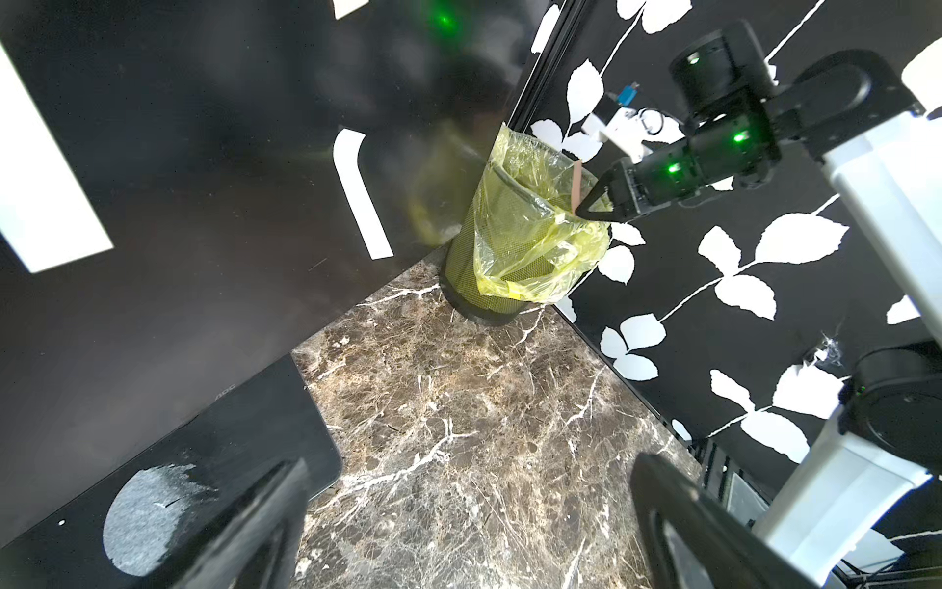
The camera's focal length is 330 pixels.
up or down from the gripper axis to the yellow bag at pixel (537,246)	down
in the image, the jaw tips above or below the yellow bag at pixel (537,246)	below
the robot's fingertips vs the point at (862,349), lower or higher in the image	lower
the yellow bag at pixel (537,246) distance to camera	46.9 centimeters
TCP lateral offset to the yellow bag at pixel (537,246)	right by 10.5 centimeters
